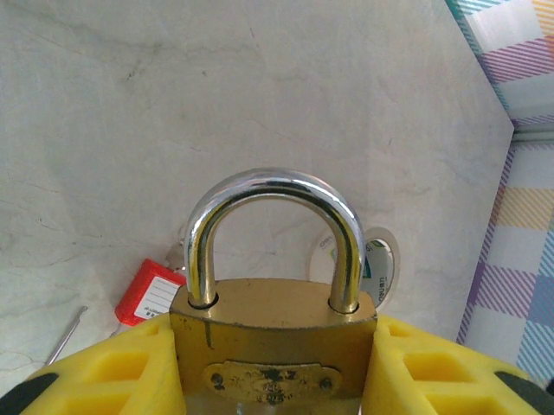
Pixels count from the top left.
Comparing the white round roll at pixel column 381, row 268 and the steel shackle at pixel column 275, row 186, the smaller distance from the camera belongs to the steel shackle.
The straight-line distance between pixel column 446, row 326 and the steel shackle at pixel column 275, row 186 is 24.6 inches.
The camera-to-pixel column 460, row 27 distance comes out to 20.6 inches.
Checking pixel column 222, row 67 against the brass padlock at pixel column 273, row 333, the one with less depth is the brass padlock at pixel column 273, row 333.
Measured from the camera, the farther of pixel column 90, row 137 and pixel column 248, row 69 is pixel column 248, row 69.
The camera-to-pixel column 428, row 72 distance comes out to 18.5 inches.
